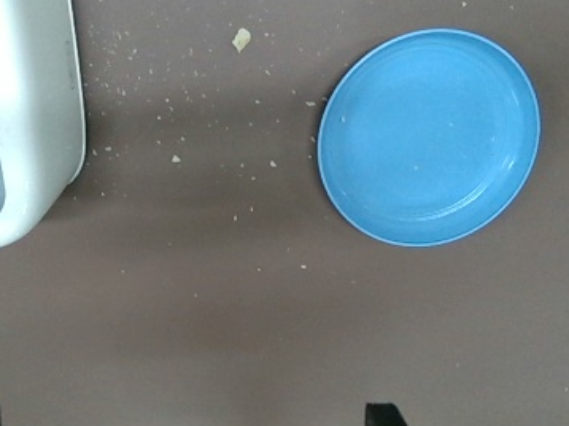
Does the blue plate near <429, 135> measure narrower than 30 cm? -> yes
Considering only horizontal position, should the blue plate near <429, 135> be moved right or left to be centred in the frame? -> left
